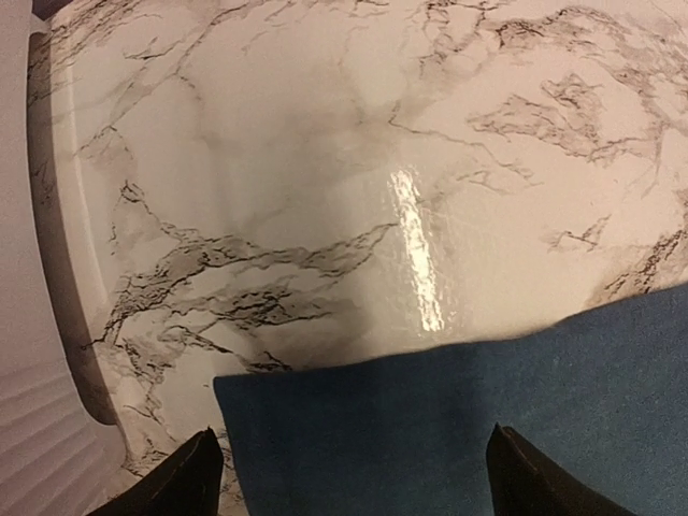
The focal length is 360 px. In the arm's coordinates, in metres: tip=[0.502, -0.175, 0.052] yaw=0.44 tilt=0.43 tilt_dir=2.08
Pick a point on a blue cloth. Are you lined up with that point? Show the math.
Blue cloth: pixel (381, 435)
Spot straight below the gripper: (358, 400)
Offset right in the picture ≈ 0.009 m
Offset up in the picture ≈ -0.016 m
Picture right, in the arm's axes = (cos(yaw), sin(yaw)) = (cos(0.44), sin(0.44)) = (0.905, 0.426)
Picture up, in the arm's axes = (-sin(yaw), cos(yaw)) = (-0.426, 0.905)
Move = offset right × picture right + offset up × picture up = 0.009 × (0.905, 0.426) + (-0.016) × (-0.426, 0.905) = (0.015, -0.011) m
New position = tip + move = (0.502, -0.175) + (0.015, -0.011) = (0.517, -0.186) m
Length of the move = √(0.015² + (-0.011)²) = 0.019 m
Lined up (within 0.02 m)? 0.019 < 0.02, so yes
